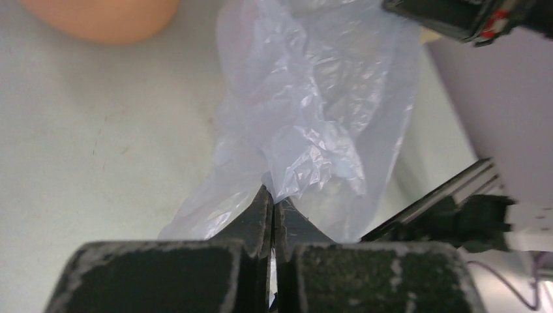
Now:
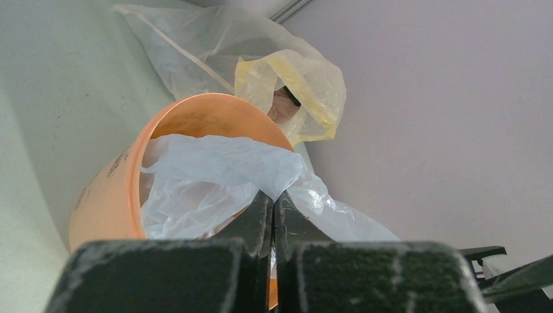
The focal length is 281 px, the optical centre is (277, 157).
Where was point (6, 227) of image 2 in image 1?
[134, 130]
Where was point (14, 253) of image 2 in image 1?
[142, 152]
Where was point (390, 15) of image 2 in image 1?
out of view
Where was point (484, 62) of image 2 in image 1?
out of view
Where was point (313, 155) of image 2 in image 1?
[441, 66]
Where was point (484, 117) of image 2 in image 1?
out of view
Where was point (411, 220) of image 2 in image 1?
out of view
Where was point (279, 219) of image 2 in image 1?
on the gripper
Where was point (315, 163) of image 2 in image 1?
[443, 76]
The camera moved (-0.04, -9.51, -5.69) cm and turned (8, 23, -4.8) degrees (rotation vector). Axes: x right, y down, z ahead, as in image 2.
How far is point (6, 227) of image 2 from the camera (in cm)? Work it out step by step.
In image 1: (134, 130)
Lens distortion: small
Corrected for the turn = (134, 130) rotated by (-8, -23, 4.8) degrees = (-52, 145)
Shift in y = 145 - 227 = -82 px
Pixels from centre = 145 - 157 = -12 px
Depth = (focal length · move down - pixels from centre · move ahead) / shift = (281 · (-9.51) - (-12) · (-5.69)) / (-82) = (-2672.31 - 68.28) / (-82) = -2740.59 / (-82) = 33.4 cm
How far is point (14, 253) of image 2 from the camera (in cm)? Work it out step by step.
In image 1: (142, 152)
Lens distortion: small
Corrected for the turn = (142, 152) rotated by (-8, -23, 4.8) degrees = (-44, 176)
Shift in y = 176 - 253 = -77 px
Pixels from centre = 176 - 157 = 19 px
Depth = (focal length · move down - pixels from centre · move ahead) / shift = (281 · (-9.51) - 19 · (-5.69)) / (-77) = (-2672.31 - (-108.11)) / (-77) = -2564.2 / (-77) = 33.3 cm
